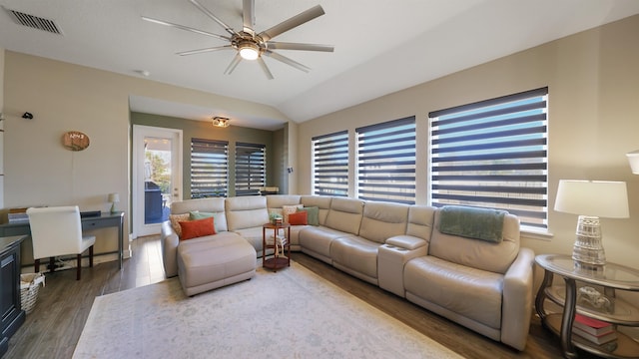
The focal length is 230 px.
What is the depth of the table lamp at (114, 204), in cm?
362.3
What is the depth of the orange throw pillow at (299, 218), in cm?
439.5
